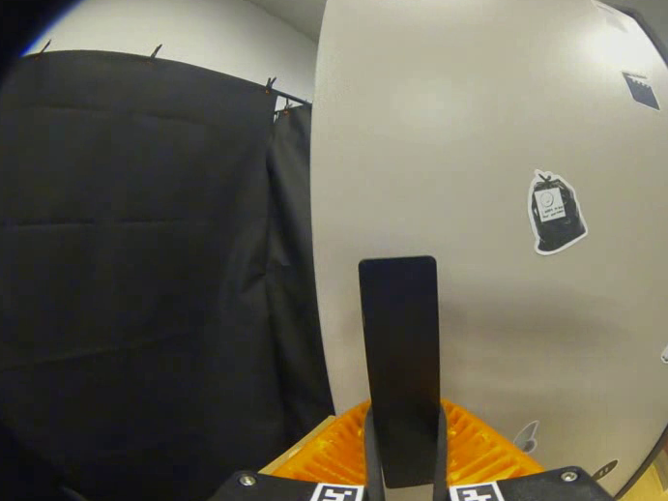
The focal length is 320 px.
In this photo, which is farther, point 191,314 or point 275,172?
point 275,172

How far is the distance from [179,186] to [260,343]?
0.663 metres

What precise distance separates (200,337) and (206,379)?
155mm

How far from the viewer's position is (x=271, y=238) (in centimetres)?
115.5

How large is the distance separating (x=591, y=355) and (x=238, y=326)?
103.3cm

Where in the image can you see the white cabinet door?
(502,198)

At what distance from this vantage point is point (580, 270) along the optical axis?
0.496 feet

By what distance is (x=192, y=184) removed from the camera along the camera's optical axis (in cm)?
92.5

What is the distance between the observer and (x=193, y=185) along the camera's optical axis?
0.929 m

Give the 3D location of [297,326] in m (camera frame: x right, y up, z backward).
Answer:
(-0.135, -0.294, -1.063)

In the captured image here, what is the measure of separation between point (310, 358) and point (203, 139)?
0.924 metres

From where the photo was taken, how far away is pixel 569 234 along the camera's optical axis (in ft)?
0.504

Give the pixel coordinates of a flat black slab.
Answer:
[398,363]

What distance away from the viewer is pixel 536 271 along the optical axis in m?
0.160

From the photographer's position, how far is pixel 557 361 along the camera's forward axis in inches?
6.04

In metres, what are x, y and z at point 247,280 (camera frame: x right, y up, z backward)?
(-0.309, -0.117, -1.094)

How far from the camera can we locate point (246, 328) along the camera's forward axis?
1.047 meters
